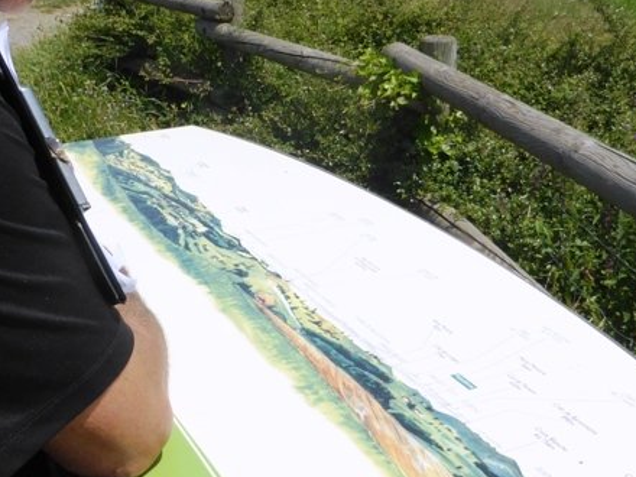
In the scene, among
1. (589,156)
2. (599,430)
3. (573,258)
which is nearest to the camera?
(599,430)

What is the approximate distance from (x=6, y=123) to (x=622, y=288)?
10.8ft

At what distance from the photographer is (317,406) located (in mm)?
1676

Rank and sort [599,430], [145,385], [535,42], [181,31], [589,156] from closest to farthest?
[145,385] → [599,430] → [589,156] → [535,42] → [181,31]

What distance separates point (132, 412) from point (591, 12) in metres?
6.46

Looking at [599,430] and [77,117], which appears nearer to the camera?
[599,430]

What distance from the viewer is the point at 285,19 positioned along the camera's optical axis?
692 centimetres

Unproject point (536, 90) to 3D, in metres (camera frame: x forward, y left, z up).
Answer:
(5.38, -1.30, 0.89)

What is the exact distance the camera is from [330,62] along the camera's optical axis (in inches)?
188

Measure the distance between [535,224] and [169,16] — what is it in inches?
160

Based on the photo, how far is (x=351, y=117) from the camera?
4.87 metres

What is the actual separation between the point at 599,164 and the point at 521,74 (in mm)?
2703

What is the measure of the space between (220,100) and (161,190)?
3.79 m

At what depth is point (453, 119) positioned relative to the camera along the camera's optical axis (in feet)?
15.0

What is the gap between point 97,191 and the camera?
102 inches

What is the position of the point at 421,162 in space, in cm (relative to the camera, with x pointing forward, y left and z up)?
(460, -53, 39)

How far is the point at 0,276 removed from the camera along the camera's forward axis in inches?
40.1

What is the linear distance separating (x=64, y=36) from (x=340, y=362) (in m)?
7.04

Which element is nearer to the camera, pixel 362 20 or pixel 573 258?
pixel 573 258

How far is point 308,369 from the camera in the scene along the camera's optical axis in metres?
1.79

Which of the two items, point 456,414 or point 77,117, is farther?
point 77,117

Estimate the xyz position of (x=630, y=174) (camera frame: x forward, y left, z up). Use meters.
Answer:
(2.64, -0.90, 0.19)

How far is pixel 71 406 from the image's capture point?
1.10 m
